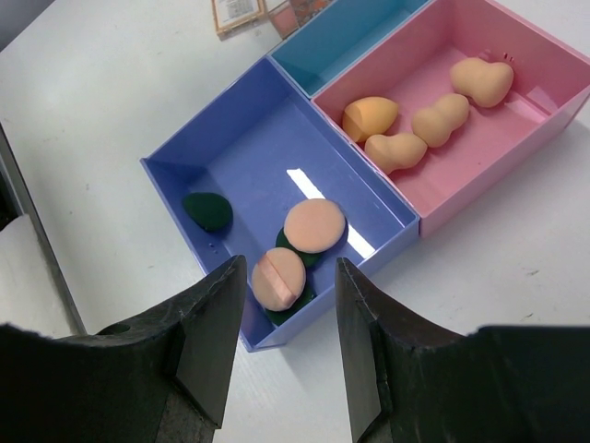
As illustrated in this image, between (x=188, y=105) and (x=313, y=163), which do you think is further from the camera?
(x=188, y=105)

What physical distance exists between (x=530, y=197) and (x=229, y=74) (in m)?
0.368

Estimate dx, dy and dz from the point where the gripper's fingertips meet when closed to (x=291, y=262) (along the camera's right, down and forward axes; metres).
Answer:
(-0.005, 0.022, 0.189)

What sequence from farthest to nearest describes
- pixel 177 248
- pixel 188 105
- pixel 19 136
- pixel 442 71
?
pixel 19 136, pixel 188 105, pixel 177 248, pixel 442 71

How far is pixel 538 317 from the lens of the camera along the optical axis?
0.289 meters

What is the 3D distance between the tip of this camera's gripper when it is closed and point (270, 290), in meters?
0.195

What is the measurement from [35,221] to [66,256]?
86 mm

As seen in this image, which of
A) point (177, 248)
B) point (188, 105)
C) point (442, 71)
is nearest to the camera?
point (442, 71)

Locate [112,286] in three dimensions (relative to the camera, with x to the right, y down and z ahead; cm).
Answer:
(-22.6, 8.0, 42.5)

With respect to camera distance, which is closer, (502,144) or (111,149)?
(502,144)

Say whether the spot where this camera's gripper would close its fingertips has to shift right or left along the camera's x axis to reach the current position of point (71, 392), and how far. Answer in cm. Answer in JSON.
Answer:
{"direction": "left", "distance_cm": 2.3}

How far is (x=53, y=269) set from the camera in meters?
0.458

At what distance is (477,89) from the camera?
32.4 cm

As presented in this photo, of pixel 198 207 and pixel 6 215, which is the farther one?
pixel 6 215

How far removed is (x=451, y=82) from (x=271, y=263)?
0.810 feet

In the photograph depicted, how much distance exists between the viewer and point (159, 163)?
38.0cm

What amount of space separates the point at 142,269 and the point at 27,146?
12.45 inches

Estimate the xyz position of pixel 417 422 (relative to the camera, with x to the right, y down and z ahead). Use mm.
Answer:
(17, 30, 54)

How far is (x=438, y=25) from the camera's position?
0.343 m

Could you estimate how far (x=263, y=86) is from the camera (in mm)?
381

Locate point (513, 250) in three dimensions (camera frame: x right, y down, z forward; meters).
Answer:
(0.180, 0.027, 0.308)

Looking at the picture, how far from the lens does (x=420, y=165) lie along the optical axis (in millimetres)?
348

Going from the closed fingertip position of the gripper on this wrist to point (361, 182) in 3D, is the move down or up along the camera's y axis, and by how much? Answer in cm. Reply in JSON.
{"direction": "up", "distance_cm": 5.6}

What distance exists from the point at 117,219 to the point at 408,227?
1.182 feet

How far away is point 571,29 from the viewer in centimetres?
34.6

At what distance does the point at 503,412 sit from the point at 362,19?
1.395 feet

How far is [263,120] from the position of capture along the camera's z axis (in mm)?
417
